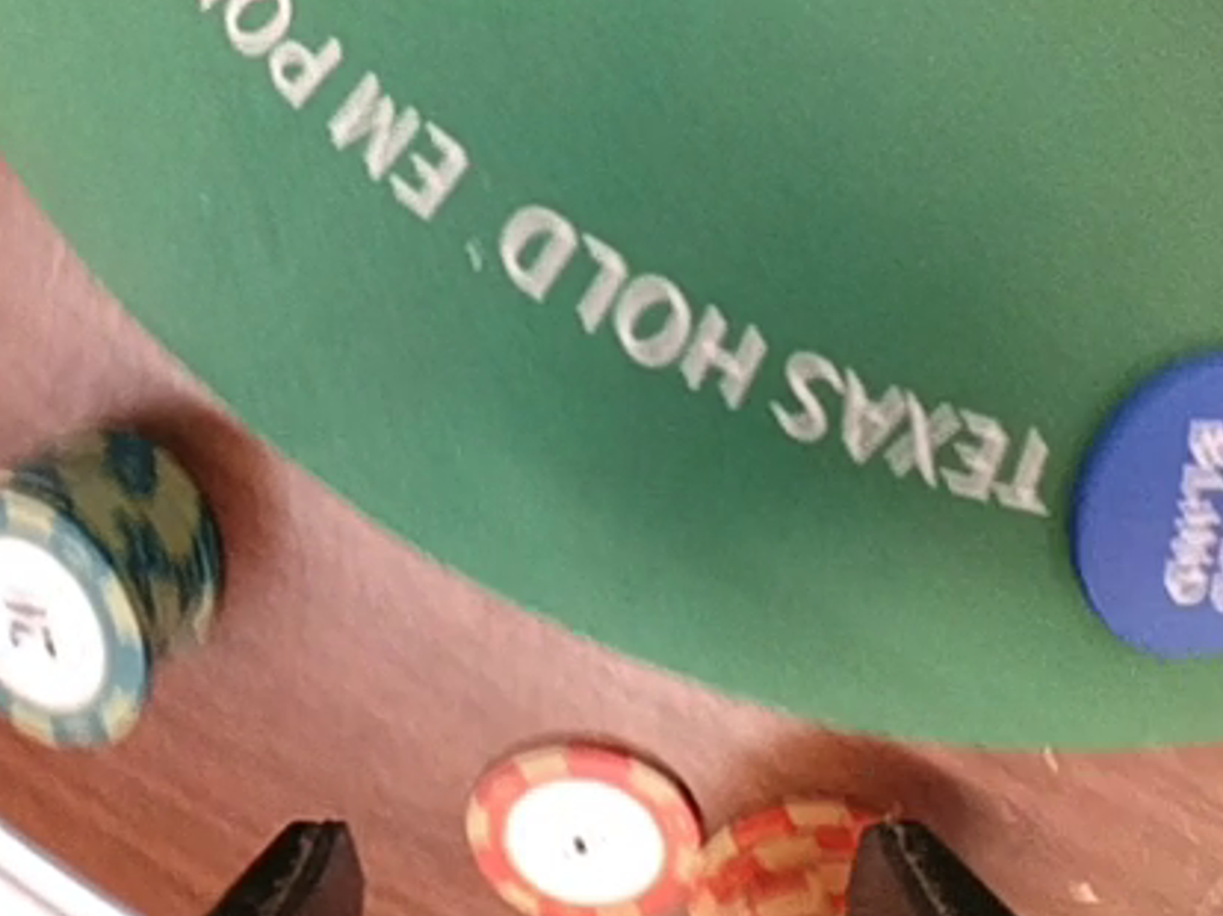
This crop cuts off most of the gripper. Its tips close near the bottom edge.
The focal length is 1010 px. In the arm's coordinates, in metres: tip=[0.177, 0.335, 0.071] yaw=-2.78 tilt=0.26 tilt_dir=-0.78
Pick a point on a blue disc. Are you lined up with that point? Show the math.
Blue disc: pixel (1206, 506)
Where the gripper would land: (643, 641)
Gap right in the picture ≈ 0.086 m
Gap up in the picture ≈ 0.021 m
Picture right, in the arm's axes = (cos(yaw), sin(yaw)) = (cos(-2.78), sin(-2.78)) = (-0.935, -0.354)
Picture up, in the arm's axes = (-sin(yaw), cos(yaw)) = (0.354, -0.935)
Move = gap right · picture right + gap up · picture up = 0.086 · (-0.935, -0.354) + 0.021 · (0.354, -0.935) = (-0.073, -0.050) m
Goal = tip + move = (0.177, 0.335) + (-0.073, -0.050) = (0.104, 0.285) m
Length of the move = √((-0.073)² + (-0.050)²) = 0.088 m
Lined up (within 0.02 m)? 0.088 ≥ 0.02, so no
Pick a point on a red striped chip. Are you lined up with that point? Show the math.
Red striped chip: pixel (583, 831)
Where the gripper would land: (643, 641)
Gap right in the picture ≈ -0.010 m
Gap up in the picture ≈ -0.038 m
Picture right, in the arm's axes = (cos(yaw), sin(yaw)) = (cos(-2.78), sin(-2.78)) = (-0.935, -0.354)
Picture up, in the arm's axes = (-sin(yaw), cos(yaw)) = (0.354, -0.935)
Move = gap right · picture right + gap up · picture up = -0.010 · (-0.935, -0.354) + (-0.038) · (0.354, -0.935) = (-0.004, 0.039) m
Goal = tip + move = (0.177, 0.335) + (-0.004, 0.039) = (0.173, 0.374) m
Length of the move = √((-0.004)² + 0.039²) = 0.039 m
Lined up (within 0.02 m)? 0.039 ≥ 0.02, so no
